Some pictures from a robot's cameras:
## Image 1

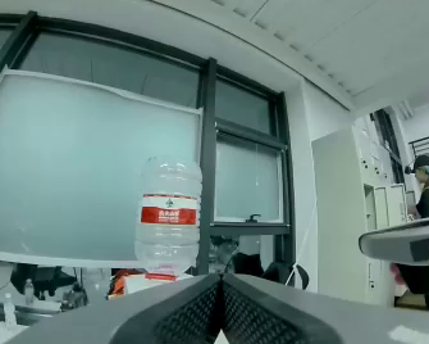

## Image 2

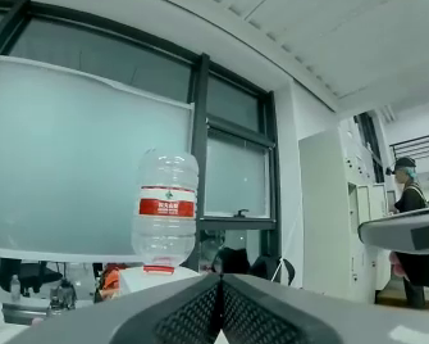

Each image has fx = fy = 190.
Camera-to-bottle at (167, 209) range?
around 0.62 m
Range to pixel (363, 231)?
around 0.17 m
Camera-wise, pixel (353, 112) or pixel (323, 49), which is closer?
pixel (323, 49)
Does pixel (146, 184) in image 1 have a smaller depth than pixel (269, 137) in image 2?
yep
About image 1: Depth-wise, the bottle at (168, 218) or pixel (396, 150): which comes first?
the bottle at (168, 218)
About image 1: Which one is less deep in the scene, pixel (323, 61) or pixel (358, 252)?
pixel (358, 252)
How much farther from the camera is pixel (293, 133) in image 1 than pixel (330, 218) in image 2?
0.48 m
